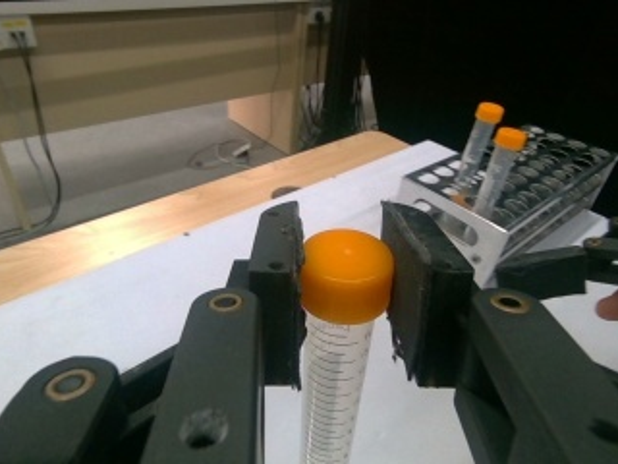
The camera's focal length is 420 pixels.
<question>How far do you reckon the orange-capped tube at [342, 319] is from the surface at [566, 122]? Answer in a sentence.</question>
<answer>A straight line from the orange-capped tube at [342, 319] to the surface at [566, 122] would be 115.0 cm long.</answer>
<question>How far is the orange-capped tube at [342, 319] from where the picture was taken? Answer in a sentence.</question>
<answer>Looking through the camera, the orange-capped tube at [342, 319] is about 9.7 cm away.</answer>
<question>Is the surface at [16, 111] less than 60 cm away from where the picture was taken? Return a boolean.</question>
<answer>false</answer>
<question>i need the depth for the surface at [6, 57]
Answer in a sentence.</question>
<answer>As far as I can tell, the surface at [6, 57] is 114.4 cm from the camera.</answer>
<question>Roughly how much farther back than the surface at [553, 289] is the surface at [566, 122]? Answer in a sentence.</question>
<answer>The difference in camera distance, the surface at [566, 122] minus the surface at [553, 289], is 81.7 cm.</answer>
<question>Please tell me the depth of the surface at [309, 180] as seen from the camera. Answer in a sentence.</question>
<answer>The surface at [309, 180] lies at roughly 54.2 cm from the camera.</answer>
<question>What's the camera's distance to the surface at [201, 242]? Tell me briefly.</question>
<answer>The depth at the surface at [201, 242] is 39.3 cm.</answer>
